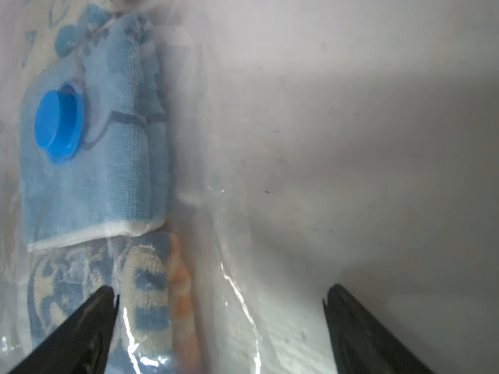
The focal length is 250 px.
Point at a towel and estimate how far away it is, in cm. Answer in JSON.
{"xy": [98, 195], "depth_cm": 13.5}
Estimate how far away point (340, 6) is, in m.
0.11
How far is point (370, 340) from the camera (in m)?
0.07
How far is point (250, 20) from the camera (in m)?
0.13
